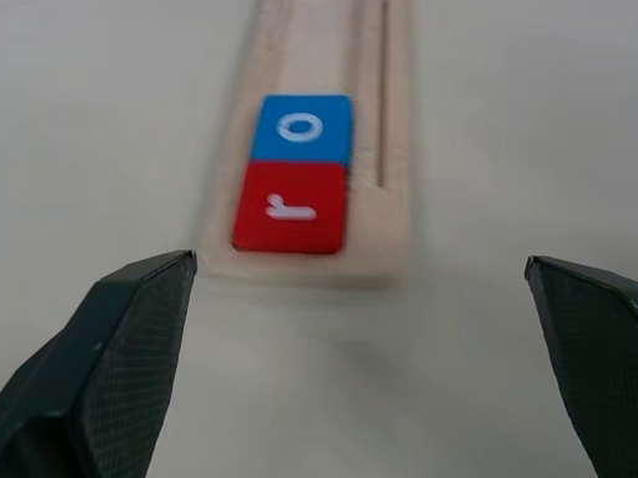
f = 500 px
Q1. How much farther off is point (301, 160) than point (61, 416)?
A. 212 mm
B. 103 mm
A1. B

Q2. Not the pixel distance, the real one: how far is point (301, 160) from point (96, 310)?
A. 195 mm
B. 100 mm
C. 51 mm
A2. B

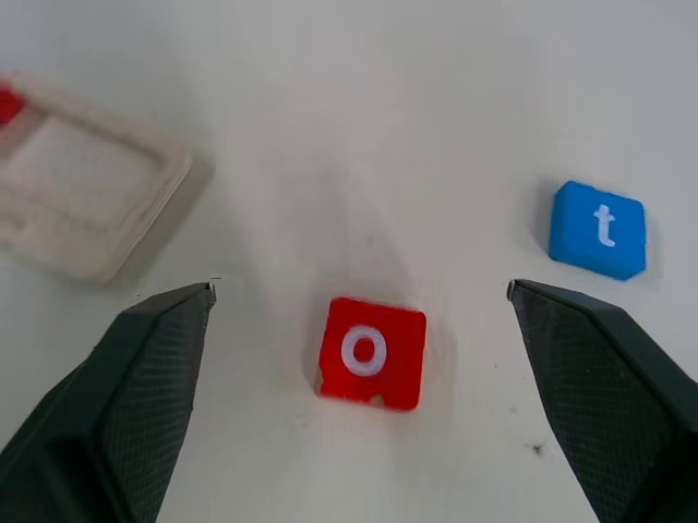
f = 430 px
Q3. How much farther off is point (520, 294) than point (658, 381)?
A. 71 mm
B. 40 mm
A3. B

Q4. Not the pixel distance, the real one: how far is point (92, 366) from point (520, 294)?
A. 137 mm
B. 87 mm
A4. B

